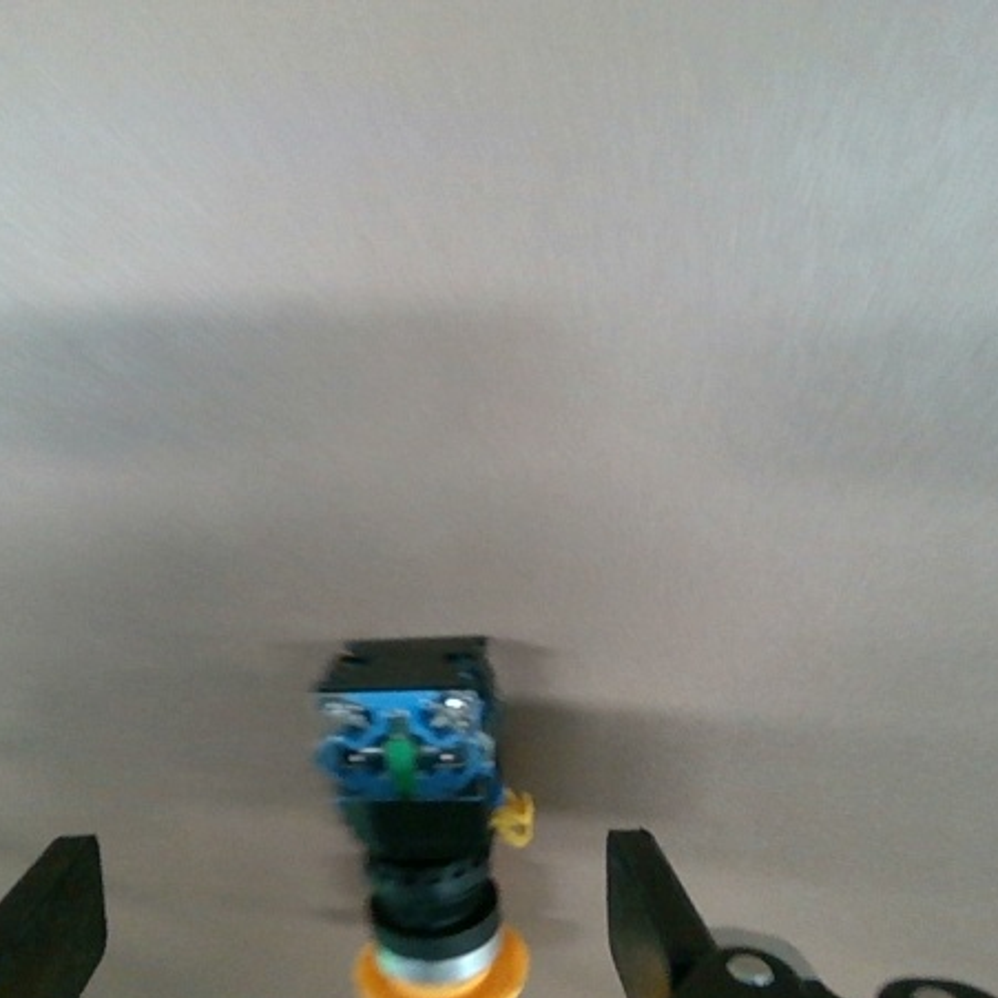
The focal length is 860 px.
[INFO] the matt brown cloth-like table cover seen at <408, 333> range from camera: 17.7 cm.
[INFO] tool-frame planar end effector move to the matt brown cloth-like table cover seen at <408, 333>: 1.0 cm to the right and 9.9 cm up.
